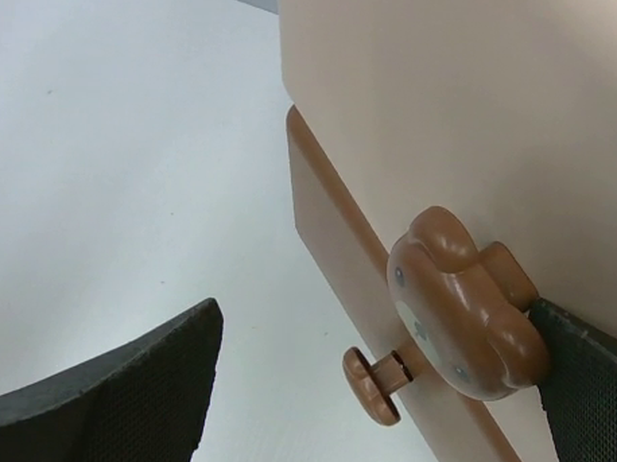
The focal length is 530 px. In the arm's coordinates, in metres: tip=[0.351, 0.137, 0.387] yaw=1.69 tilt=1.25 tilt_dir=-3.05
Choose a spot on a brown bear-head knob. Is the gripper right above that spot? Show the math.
Brown bear-head knob: pixel (460, 297)
Where the gripper would land: (333, 410)
Offset right in the image ≈ 0.021 m
Offset up in the image ≈ -0.001 m
Image right, in the arm's axes = (cos(yaw), sin(yaw)) = (cos(1.69), sin(1.69)) = (-0.119, 0.993)
Image up, in the arm's axes = (-sin(yaw), cos(yaw)) = (-0.993, -0.119)
Move = offset right × image right + offset up × image up = 0.021 × (-0.119, 0.993) + (-0.001) × (-0.993, -0.119) = (-0.002, 0.021) m
Goal = tip + move = (0.351, 0.137) + (-0.002, 0.021) = (0.349, 0.158) m
Length of the move = √((-0.002)² + 0.021²) = 0.021 m
Lined up (within 0.02 m)? 0.021 ≥ 0.02, so no
